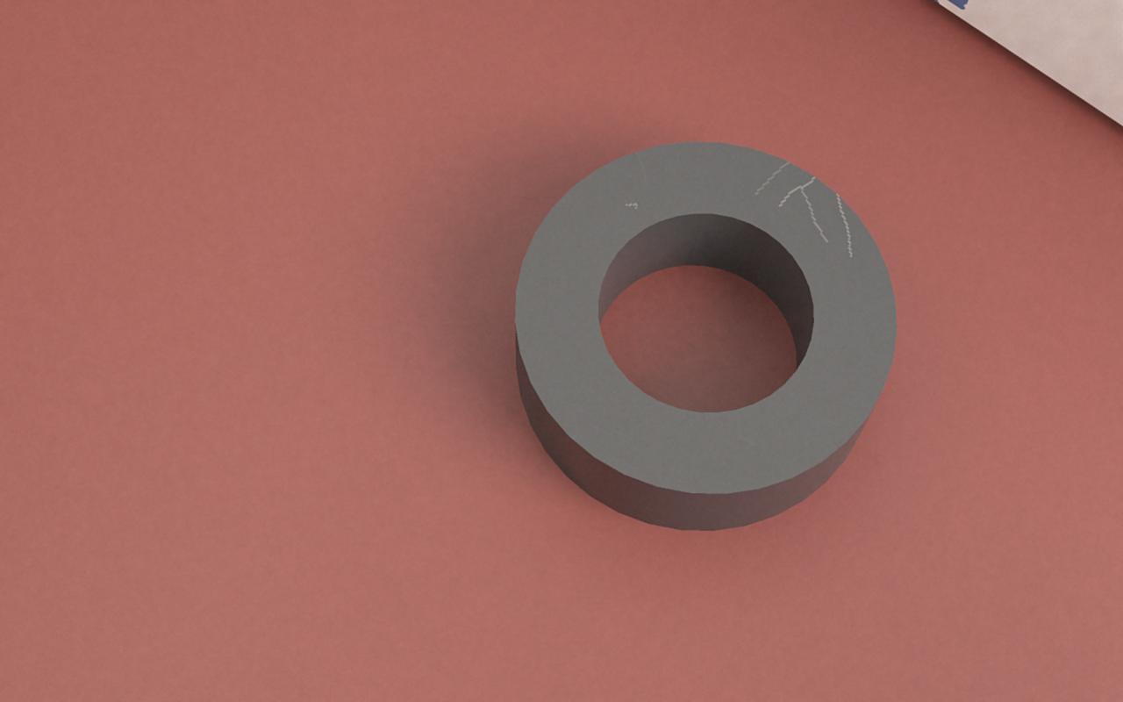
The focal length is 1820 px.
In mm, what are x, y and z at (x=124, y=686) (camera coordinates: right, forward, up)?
(-64, 267, -49)

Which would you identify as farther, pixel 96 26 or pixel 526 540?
pixel 96 26

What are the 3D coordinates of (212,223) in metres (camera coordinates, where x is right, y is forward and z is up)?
(-0.056, 0.295, 0.021)

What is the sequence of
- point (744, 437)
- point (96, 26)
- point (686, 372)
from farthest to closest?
point (96, 26), point (686, 372), point (744, 437)

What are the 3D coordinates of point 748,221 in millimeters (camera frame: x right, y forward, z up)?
(28, 275, 20)

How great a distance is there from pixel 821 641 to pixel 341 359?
0.086 m

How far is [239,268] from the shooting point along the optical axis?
0.292 metres

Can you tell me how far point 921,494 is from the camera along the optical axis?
0.280 metres

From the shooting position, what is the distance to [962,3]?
0.303 meters

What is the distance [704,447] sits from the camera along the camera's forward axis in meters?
0.262

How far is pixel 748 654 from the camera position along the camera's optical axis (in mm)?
270

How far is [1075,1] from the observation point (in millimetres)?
284

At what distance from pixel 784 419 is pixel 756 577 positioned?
27 millimetres

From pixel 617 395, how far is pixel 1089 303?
8.2cm

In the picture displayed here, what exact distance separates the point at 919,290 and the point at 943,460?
0.094ft

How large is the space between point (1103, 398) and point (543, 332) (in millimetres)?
90

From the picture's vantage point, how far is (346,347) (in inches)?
11.30

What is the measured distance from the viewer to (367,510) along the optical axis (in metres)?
0.277

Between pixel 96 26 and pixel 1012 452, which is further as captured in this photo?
pixel 96 26

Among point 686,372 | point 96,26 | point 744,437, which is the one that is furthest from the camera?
point 96,26

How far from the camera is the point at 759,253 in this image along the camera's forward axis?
0.924 ft

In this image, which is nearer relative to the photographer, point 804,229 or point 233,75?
point 804,229

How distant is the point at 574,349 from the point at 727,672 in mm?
53
